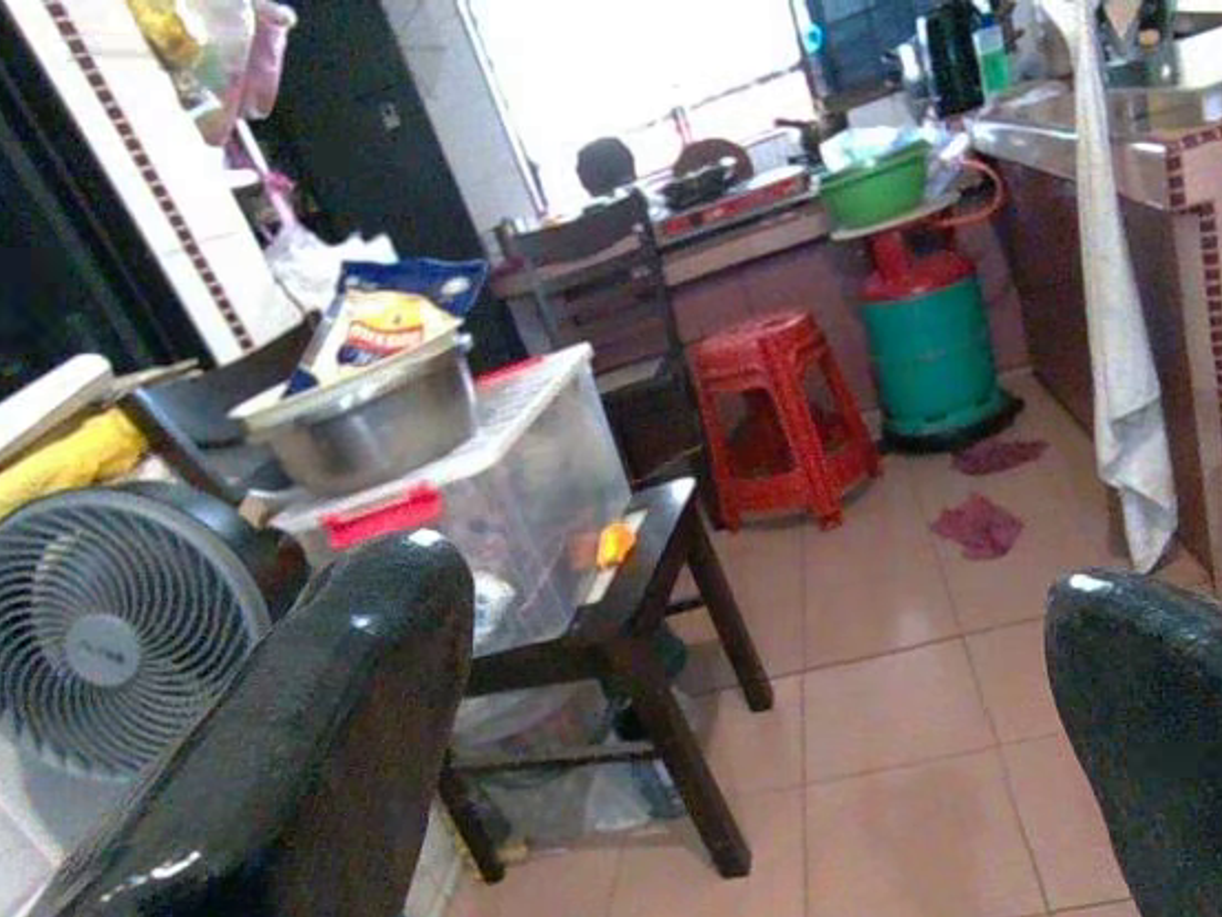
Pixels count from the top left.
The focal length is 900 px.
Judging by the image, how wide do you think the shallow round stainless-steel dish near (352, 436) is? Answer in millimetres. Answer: About 110 mm
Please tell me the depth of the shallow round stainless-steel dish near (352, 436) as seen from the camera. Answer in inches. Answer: About 35.5 in
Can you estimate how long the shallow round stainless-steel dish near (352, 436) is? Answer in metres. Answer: About 0.210 m
